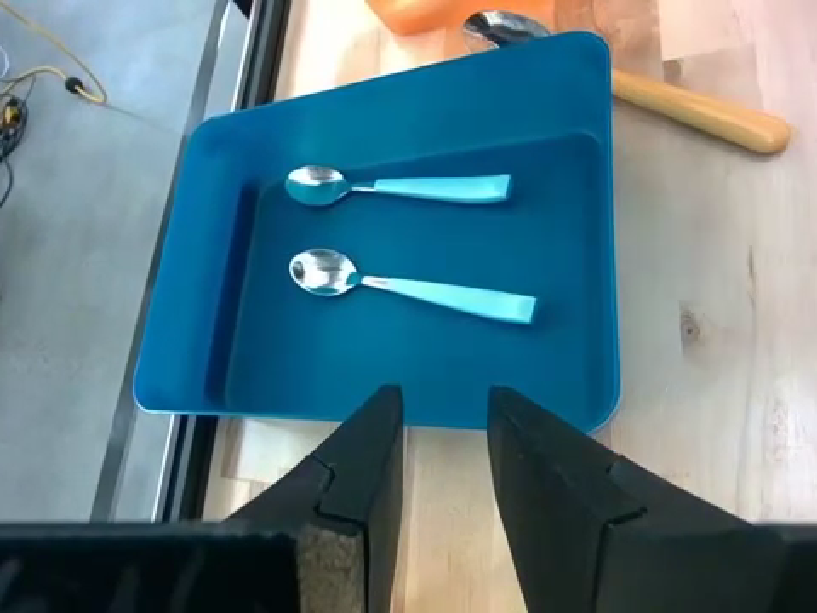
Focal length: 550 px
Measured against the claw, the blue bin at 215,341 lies left.
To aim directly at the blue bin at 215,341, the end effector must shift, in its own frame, down.
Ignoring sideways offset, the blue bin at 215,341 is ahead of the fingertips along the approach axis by 23.2 cm.
